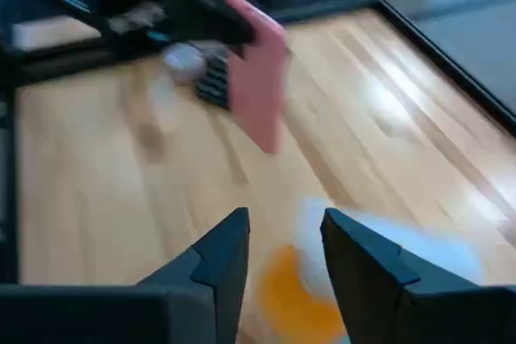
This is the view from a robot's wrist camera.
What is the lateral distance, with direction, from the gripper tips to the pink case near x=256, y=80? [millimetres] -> left by 17 mm
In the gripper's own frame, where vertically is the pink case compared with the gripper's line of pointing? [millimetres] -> up by 35 mm
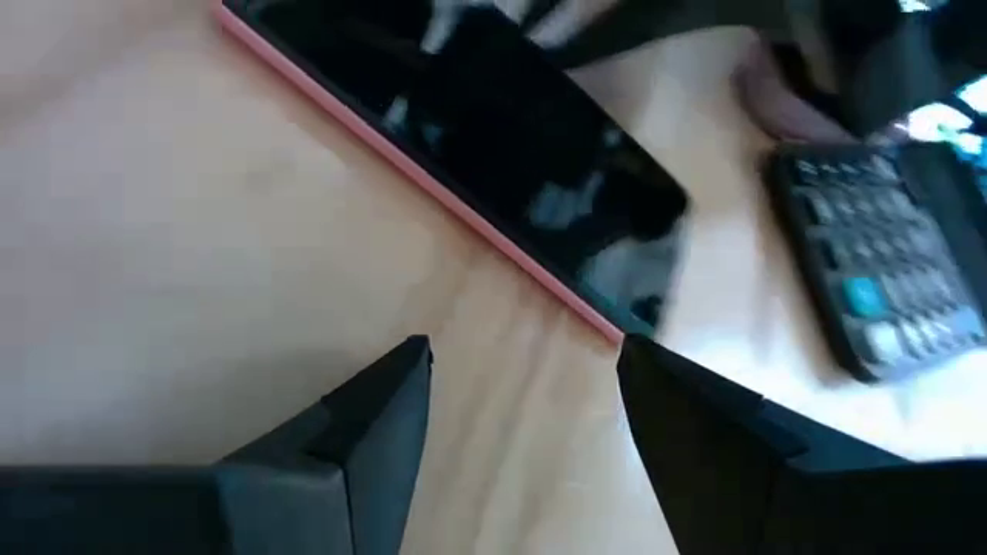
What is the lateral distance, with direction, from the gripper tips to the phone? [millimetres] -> left by 27 mm
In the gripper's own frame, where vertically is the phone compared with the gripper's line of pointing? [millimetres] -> up by 60 mm
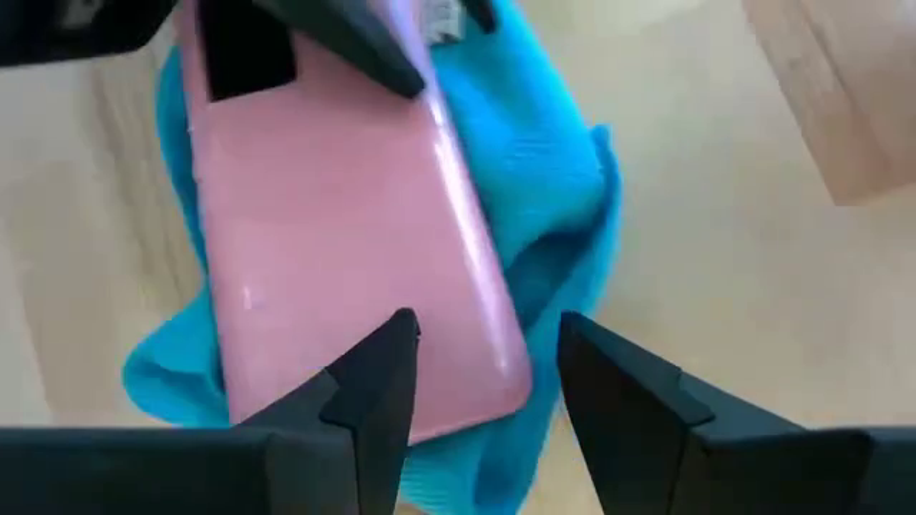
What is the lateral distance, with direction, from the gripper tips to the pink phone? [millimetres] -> left by 37 mm
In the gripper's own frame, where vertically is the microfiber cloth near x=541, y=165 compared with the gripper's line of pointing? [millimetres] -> up by 36 mm
